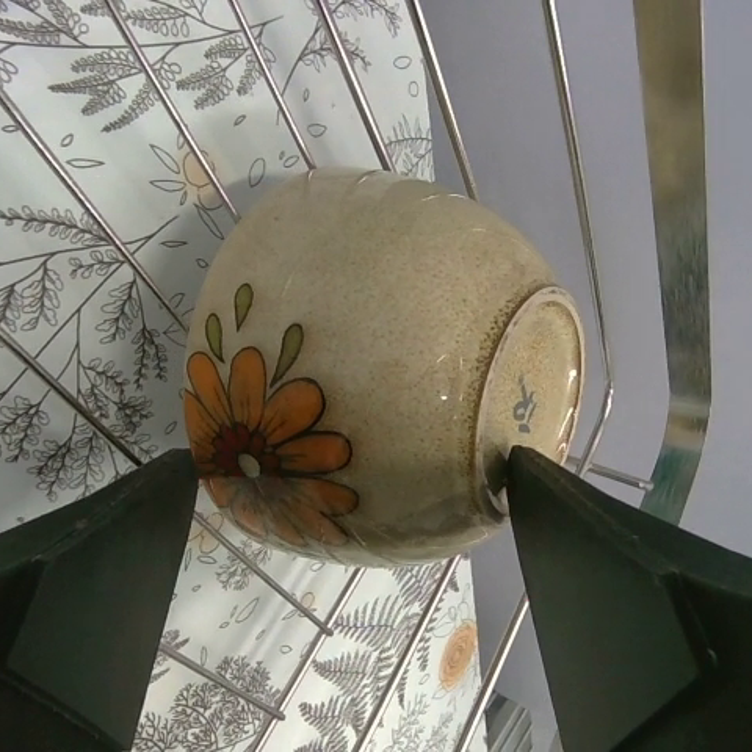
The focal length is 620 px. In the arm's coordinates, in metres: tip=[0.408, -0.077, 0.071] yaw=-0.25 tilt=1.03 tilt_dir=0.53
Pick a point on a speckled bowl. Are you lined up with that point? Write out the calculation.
Speckled bowl: pixel (383, 340)
Spot straight below the gripper: (348, 462)
Offset right in the picture: about -0.015 m, after correcting for the viewing angle (in raw pixels, the point is right of the landing spot)
Offset up in the picture: about 0.033 m
Picture right, in the arm's axes = (cos(yaw), sin(yaw)) = (cos(-0.25), sin(-0.25)) = (0.969, -0.247)
Picture up, in the arm's axes = (-sin(yaw), cos(yaw)) = (0.247, 0.969)
Move = offset right * picture right + offset up * picture up = -0.015 * (0.969, -0.247) + 0.033 * (0.247, 0.969) = (-0.006, 0.036) m
Goal = tip + move = (0.408, -0.077) + (-0.006, 0.036) = (0.402, -0.041) m
Distance to move = sqrt((-0.006)^2 + 0.036^2) = 0.036 m
Lined up (within 0.02 m)? 0.036 >= 0.02, so no
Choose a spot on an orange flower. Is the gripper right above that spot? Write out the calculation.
Orange flower: pixel (262, 458)
Spot straight below the gripper: (348, 462)
Offset right in the picture: about -0.026 m
Offset up in the picture: about 0.008 m
Picture right, in the arm's axes = (cos(yaw), sin(yaw)) = (cos(-0.25), sin(-0.25)) = (0.969, -0.247)
Picture up, in the arm's axes = (-sin(yaw), cos(yaw)) = (0.247, 0.969)
Move = offset right * picture right + offset up * picture up = -0.026 * (0.969, -0.247) + 0.008 * (0.247, 0.969) = (-0.023, 0.014) m
Goal = tip + move = (0.408, -0.077) + (-0.023, 0.014) = (0.385, -0.063) m
Distance to move = sqrt((-0.023)^2 + 0.014^2) = 0.027 m
Lined up (within 0.02 m)? 0.027 >= 0.02, so no
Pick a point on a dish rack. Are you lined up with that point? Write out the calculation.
Dish rack: pixel (669, 486)
Spot straight below the gripper: (348, 462)
Offset right in the picture: about 0.121 m
Offset up in the picture: about -0.033 m
Picture right, in the arm's axes = (cos(yaw), sin(yaw)) = (cos(-0.25), sin(-0.25)) = (0.969, -0.247)
Picture up, in the arm's axes = (-sin(yaw), cos(yaw)) = (0.247, 0.969)
Move = offset right * picture right + offset up * picture up = 0.121 * (0.969, -0.247) + (-0.033) * (0.247, 0.969) = (0.109, -0.062) m
Goal = tip + move = (0.408, -0.077) + (0.109, -0.062) = (0.517, -0.139) m
Distance to move = sqrt(0.109^2 + (-0.062)^2) = 0.125 m
Lined up (within 0.02 m)? 0.125 >= 0.02, so no
